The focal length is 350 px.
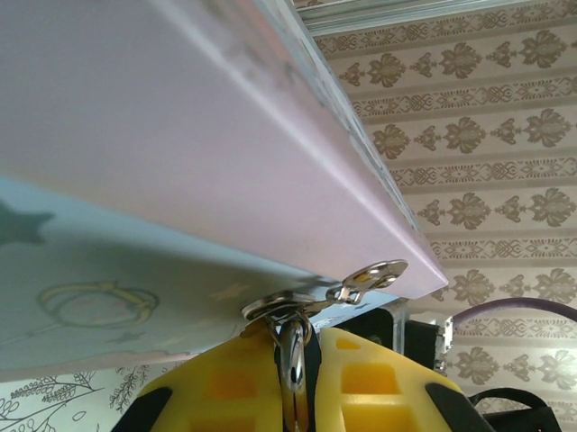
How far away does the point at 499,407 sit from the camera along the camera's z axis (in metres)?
0.540

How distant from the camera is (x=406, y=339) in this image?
19.2 centimetres

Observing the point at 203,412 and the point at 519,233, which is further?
the point at 519,233

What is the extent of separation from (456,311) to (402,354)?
1.704ft

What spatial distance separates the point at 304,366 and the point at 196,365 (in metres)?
0.023

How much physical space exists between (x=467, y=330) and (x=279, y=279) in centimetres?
68.2

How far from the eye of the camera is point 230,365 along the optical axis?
7.2cm

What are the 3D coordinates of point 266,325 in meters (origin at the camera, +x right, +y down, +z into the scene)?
(-0.006, 0.025, 0.081)

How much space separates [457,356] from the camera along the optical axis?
2.098ft

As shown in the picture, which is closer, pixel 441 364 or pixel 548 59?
pixel 441 364

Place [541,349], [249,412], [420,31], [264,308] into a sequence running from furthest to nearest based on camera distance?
1. [420,31]
2. [541,349]
3. [264,308]
4. [249,412]

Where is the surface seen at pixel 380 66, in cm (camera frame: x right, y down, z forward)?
(17.5, -29.6, 68.6)

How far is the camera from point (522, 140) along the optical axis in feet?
2.048

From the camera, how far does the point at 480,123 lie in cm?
64.1

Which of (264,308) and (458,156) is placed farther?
(458,156)

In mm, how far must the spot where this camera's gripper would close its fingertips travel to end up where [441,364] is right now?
139

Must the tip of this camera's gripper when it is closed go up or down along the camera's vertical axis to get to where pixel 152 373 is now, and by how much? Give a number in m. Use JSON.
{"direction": "down", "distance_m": 0.053}

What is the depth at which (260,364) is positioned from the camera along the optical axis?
0.238 ft

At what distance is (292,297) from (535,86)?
74.1 cm

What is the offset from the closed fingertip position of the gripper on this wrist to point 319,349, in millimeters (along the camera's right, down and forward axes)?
(4, -5, -17)

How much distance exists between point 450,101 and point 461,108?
2.4 cm

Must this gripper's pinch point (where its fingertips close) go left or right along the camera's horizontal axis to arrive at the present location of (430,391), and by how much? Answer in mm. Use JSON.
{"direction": "right", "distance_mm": 23}

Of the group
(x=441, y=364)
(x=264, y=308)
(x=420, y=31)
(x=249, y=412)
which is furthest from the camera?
(x=420, y=31)

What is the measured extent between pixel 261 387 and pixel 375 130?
673mm

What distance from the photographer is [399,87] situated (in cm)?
67.6

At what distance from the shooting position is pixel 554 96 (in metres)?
0.614

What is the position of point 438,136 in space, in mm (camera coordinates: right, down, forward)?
(276, -151, 657)
